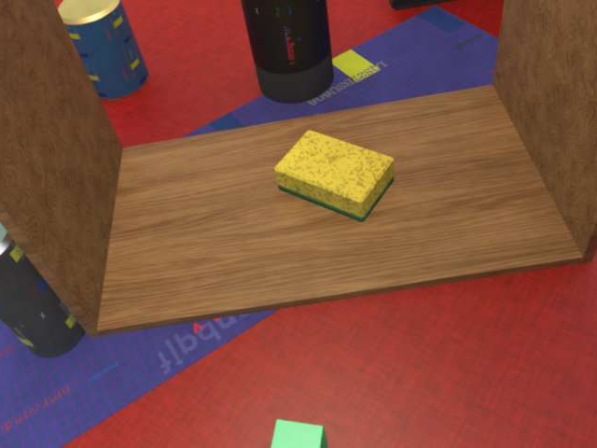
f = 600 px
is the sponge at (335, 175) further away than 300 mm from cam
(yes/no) Yes
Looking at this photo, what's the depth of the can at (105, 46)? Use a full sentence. The camera's distance to the can at (105, 46) comes out to 663 mm.
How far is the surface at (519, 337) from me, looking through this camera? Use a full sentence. From where the picture was taken, the surface at (519, 337) is about 454 mm away.
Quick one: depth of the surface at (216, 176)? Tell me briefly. The depth of the surface at (216, 176) is 596 mm.
